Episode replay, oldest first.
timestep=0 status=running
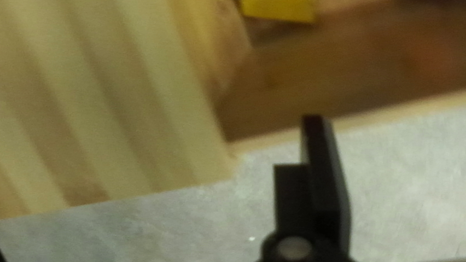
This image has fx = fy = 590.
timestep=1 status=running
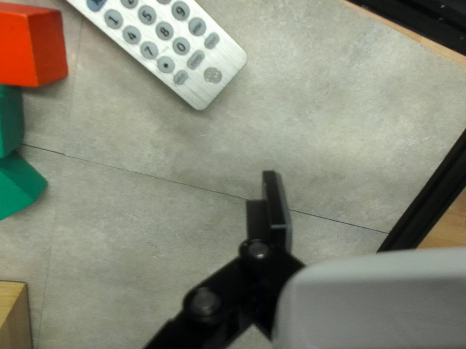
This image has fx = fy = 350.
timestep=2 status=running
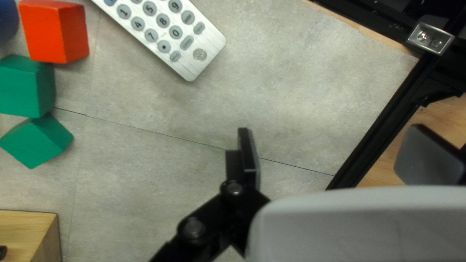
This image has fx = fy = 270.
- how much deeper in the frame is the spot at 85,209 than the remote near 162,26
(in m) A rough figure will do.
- roughly 0.11 m
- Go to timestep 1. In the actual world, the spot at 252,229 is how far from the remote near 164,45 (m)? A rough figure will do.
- roughly 0.13 m
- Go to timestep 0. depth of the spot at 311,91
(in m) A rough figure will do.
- roughly 0.25 m
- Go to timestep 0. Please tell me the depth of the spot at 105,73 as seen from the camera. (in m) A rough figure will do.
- roughly 0.22 m
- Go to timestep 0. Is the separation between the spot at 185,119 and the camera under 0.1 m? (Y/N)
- N
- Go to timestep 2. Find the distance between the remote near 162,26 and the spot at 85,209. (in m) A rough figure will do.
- roughly 0.24 m
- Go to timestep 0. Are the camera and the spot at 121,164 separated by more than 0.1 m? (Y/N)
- Y
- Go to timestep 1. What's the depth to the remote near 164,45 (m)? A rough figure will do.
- roughly 0.21 m
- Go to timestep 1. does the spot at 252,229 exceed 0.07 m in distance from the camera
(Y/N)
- Y
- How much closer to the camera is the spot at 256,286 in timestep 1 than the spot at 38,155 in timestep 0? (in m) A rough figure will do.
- 0.16 m
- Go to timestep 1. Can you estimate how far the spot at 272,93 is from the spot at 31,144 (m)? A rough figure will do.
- roughly 0.18 m
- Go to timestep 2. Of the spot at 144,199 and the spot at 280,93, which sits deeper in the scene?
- the spot at 144,199
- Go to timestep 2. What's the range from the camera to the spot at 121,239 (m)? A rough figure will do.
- roughly 0.35 m
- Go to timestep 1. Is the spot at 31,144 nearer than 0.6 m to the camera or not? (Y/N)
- Y
